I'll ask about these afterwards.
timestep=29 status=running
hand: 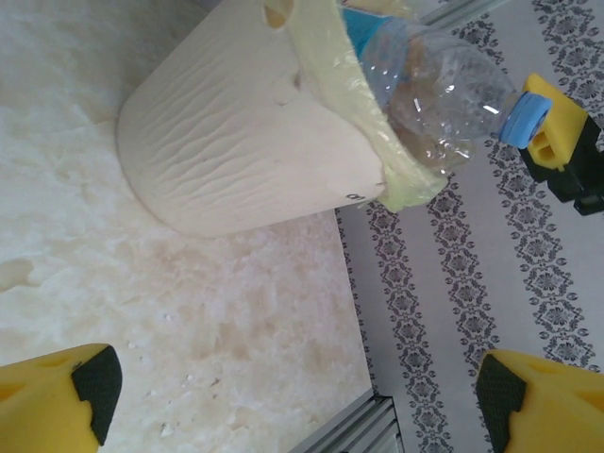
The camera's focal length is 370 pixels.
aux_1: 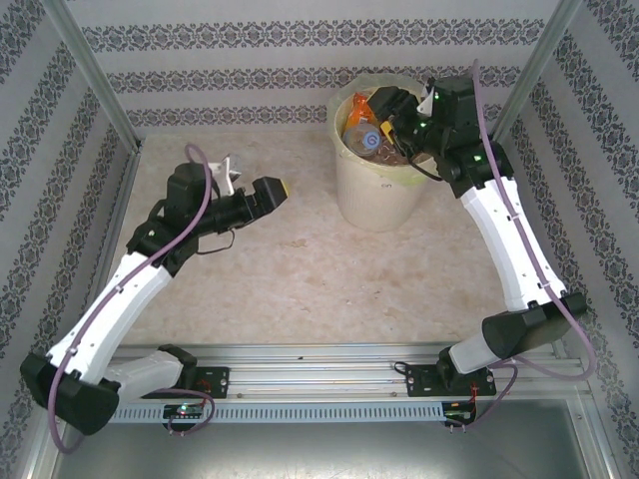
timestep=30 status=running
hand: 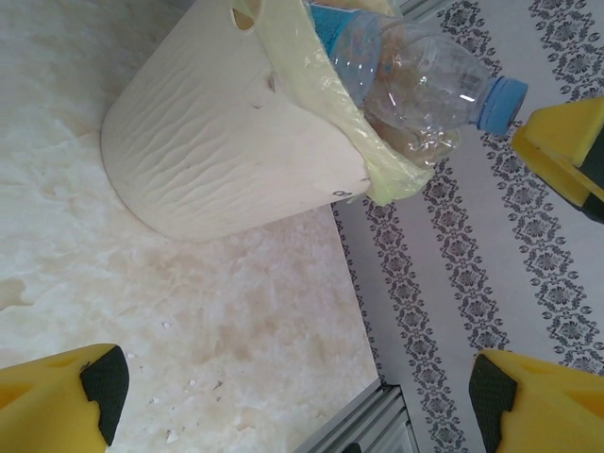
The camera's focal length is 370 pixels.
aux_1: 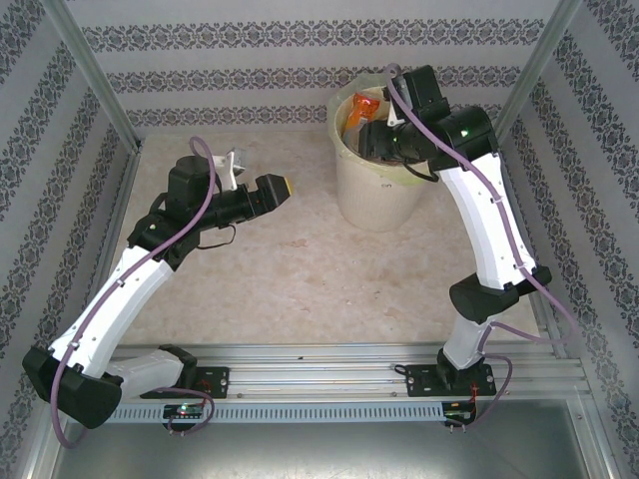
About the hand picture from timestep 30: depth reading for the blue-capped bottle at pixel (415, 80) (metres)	0.240
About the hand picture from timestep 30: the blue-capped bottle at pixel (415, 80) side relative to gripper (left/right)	right
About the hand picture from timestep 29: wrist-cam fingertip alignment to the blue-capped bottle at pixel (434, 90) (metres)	0.090 right, 0.048 up
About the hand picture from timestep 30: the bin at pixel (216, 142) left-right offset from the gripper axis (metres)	0.068 left
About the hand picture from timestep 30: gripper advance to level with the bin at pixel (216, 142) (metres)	0.238
